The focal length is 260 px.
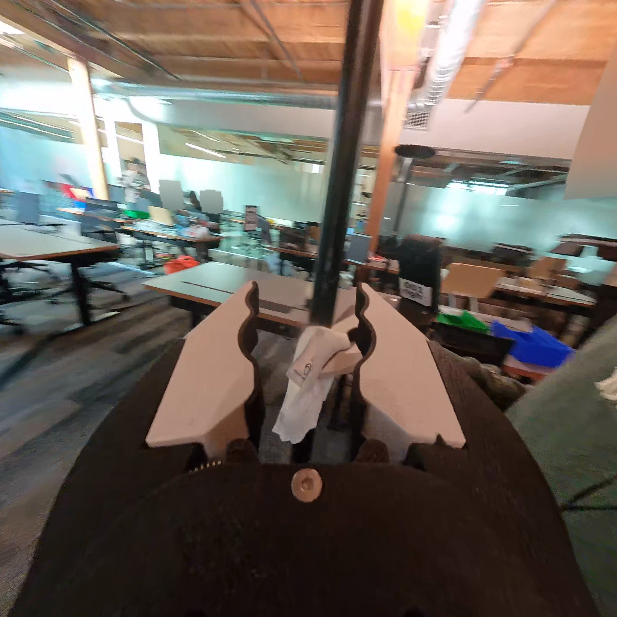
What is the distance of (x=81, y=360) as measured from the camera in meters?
2.00

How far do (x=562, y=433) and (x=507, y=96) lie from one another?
544.7cm

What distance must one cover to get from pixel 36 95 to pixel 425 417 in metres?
7.58

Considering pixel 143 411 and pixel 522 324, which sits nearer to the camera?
pixel 143 411

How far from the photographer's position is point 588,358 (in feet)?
0.78

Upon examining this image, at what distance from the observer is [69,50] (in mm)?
3769

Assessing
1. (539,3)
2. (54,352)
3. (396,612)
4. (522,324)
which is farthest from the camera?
(539,3)

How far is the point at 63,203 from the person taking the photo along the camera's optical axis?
4691 mm

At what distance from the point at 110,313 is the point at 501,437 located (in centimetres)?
328.8

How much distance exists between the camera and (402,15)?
2184 millimetres

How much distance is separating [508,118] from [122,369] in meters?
5.79

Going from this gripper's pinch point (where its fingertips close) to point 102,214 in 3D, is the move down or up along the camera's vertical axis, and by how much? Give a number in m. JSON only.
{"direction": "up", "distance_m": 1.028}

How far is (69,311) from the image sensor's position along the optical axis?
2635 mm

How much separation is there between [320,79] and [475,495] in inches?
232.98

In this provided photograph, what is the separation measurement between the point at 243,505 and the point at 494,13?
446.8 centimetres

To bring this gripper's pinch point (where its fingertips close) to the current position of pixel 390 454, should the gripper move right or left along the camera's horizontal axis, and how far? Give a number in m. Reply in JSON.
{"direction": "right", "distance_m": 0.021}

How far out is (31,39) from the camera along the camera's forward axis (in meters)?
3.94

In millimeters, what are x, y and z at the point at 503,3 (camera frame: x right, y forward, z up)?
(1969, 2611, 3074)

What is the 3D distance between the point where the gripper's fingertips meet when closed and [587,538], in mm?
223

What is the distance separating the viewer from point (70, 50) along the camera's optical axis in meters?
3.79

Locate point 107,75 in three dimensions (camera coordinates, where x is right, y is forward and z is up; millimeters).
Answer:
(-3486, 4482, 4042)

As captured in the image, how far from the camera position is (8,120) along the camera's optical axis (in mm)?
4870

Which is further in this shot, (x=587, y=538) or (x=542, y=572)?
(x=587, y=538)

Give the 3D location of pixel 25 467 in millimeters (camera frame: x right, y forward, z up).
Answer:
(-1373, 1256, -770)

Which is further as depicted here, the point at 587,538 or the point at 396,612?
the point at 587,538

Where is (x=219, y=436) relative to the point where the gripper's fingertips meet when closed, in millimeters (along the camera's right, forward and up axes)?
(-22, -89, -46)

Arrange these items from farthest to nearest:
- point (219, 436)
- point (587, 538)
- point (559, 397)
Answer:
point (559, 397)
point (587, 538)
point (219, 436)
